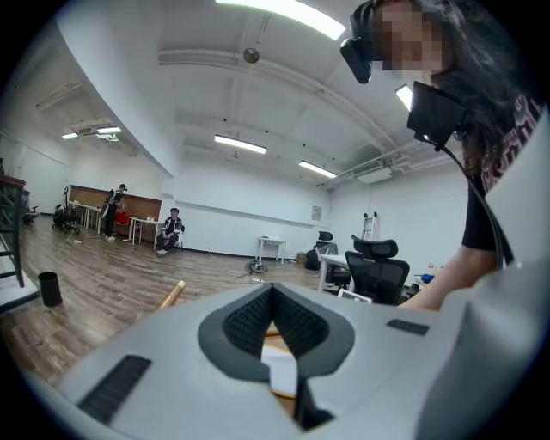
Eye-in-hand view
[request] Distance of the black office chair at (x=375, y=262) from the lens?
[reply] 0.73 m.
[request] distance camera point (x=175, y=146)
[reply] 2.74 m.
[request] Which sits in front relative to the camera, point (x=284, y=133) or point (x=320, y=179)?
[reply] Point (x=284, y=133).
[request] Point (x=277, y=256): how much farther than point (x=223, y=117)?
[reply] 2.03 m.
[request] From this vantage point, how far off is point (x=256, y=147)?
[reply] 2.72 m.
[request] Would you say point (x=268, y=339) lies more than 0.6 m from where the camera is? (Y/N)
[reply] N.
